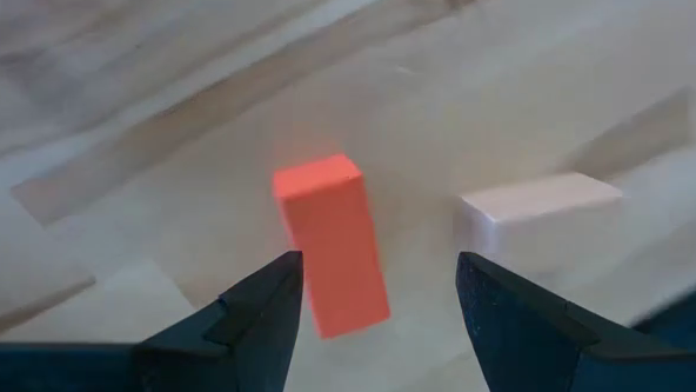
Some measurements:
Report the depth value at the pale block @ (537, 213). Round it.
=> 14 centimetres
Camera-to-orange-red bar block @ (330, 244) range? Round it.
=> 13 centimetres
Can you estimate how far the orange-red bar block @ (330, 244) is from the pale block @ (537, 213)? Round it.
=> 8 centimetres
